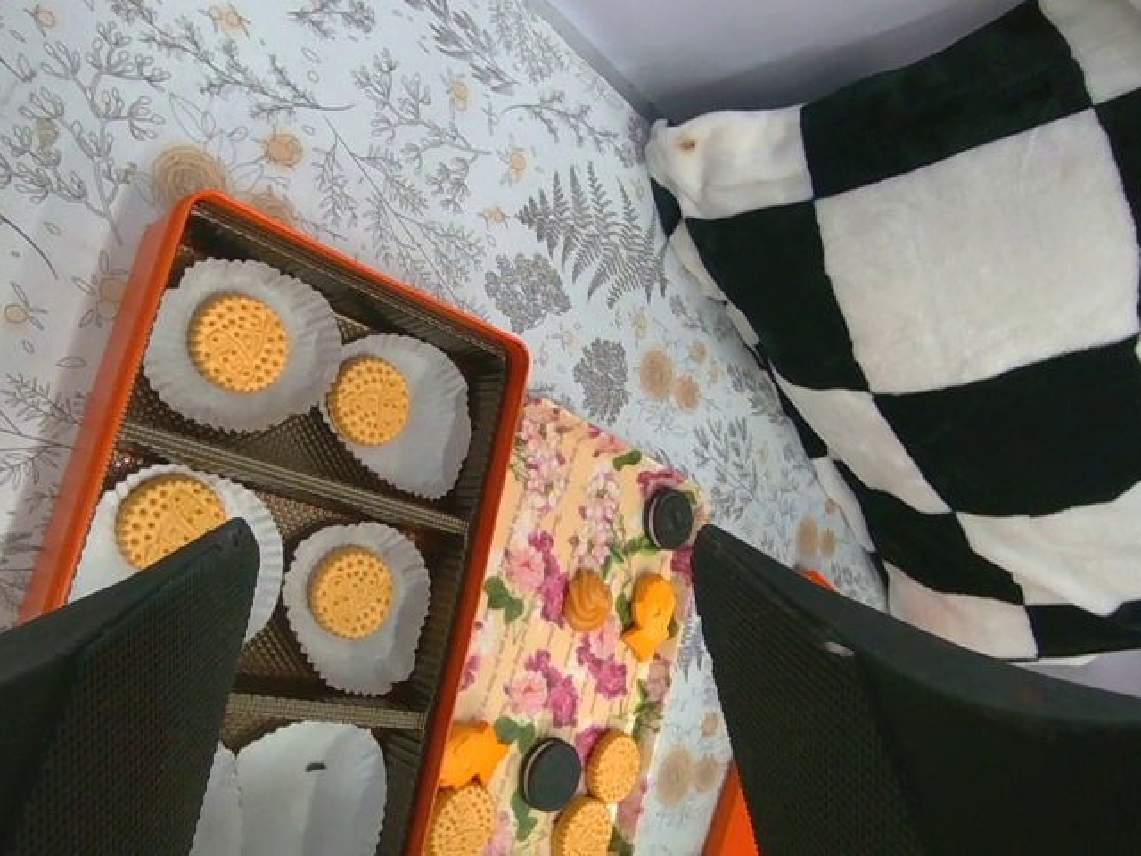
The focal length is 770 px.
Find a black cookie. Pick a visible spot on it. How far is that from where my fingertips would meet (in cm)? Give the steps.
Where the fingertips would meet: at (475, 532), depth ≈ 14.9 cm
Black cookie: at (553, 765), depth ≈ 49.5 cm
Forward = object depth - fingertip depth = 49.5 - 14.9 = 34.6 cm
Right of the fingertips ≈ 4.5 cm
Down from the fingertips ≈ 19.5 cm
Distance = √(forward² + right² + down²) = √(34.6² + 4.5² + 19.5²) = 40.0 cm
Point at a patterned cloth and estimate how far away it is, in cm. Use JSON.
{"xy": [958, 227], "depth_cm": 46.7}
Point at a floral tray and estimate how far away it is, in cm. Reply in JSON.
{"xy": [553, 678], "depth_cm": 51.1}
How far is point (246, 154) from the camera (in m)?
0.393
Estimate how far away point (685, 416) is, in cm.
61.4
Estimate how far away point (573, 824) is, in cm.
50.8
